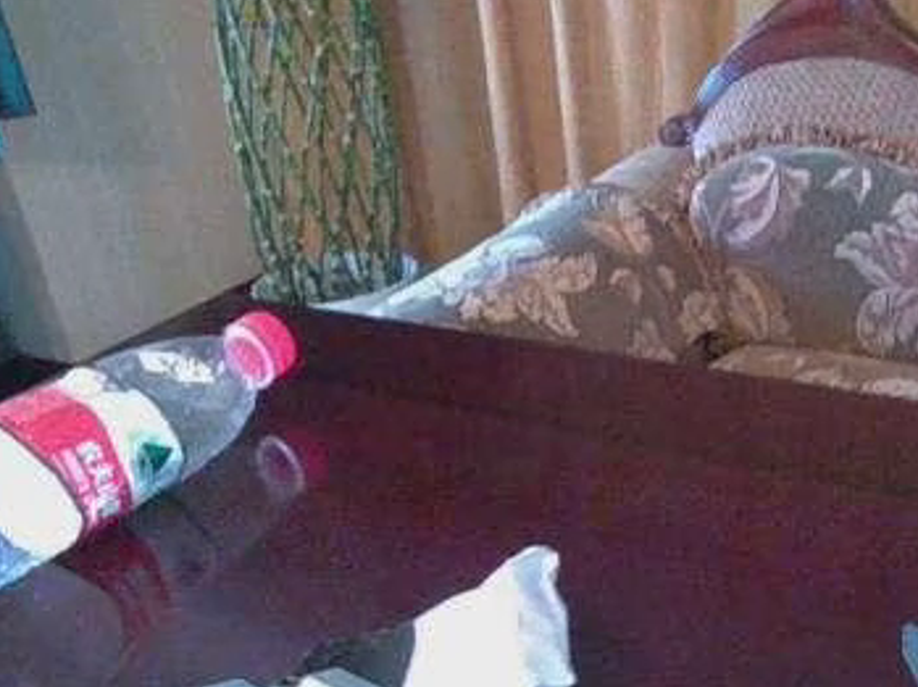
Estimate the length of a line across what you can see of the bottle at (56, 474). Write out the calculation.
Actual span ≈ 6.3 cm
Edge pixels: (21, 393), (84, 538)
Apparent span = sqrt((84 - 21)^2 + (538 - 393)^2) = 158 px
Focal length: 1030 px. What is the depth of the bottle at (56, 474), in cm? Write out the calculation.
Depth = focal length * actual span / apparent span = 1030 * 6.3 / 158 = 41.1 cm
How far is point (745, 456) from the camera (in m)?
0.432
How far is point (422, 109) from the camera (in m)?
2.624
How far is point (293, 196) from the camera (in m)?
2.027
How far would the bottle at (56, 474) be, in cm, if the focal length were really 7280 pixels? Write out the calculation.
Depth = focal length * actual span / apparent span = 7280 * 6.3 / 158 = 290.3 cm
